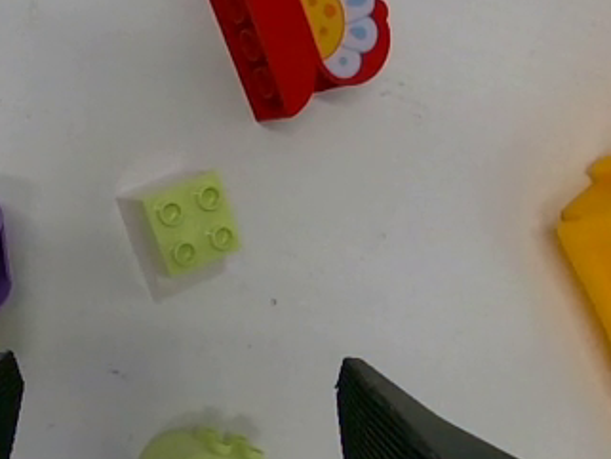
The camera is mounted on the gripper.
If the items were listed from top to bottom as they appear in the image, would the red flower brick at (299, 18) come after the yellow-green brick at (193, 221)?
no
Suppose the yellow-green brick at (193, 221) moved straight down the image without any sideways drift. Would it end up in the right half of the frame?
no
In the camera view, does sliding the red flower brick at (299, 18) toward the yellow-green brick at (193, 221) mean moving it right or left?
left
